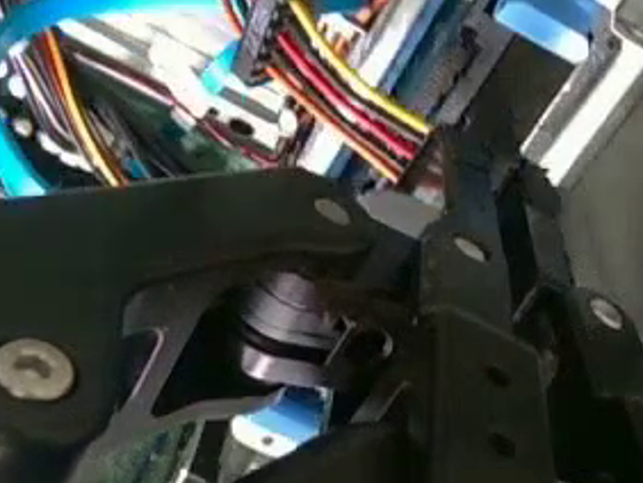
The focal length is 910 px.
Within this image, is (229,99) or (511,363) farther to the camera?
(229,99)

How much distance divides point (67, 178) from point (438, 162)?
217mm

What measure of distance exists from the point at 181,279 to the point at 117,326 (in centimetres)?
1.3

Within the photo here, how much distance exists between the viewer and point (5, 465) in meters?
0.07

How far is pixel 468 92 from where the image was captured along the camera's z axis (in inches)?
6.48

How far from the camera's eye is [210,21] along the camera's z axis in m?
0.30

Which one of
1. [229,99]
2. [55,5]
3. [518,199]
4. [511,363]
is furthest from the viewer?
[229,99]

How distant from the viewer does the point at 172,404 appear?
4.12 inches

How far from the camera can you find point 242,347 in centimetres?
10.9

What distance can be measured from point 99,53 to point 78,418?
0.747 ft

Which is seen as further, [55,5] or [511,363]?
[55,5]

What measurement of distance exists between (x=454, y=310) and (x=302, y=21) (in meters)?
0.08

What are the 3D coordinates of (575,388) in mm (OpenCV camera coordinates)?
(32, 19, 111)

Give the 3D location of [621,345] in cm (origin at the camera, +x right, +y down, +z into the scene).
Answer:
(4.0, 1.4, 11.7)

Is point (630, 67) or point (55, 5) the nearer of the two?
point (630, 67)

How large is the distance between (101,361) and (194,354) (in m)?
0.03

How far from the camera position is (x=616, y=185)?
0.955 ft

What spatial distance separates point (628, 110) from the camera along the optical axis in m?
0.31

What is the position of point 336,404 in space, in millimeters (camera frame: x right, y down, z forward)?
(2, 20, 110)

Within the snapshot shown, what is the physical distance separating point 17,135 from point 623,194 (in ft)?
0.68

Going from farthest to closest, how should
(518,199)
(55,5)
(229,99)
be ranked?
1. (229,99)
2. (55,5)
3. (518,199)

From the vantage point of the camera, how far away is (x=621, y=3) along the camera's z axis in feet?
0.50

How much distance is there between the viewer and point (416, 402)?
0.09 meters
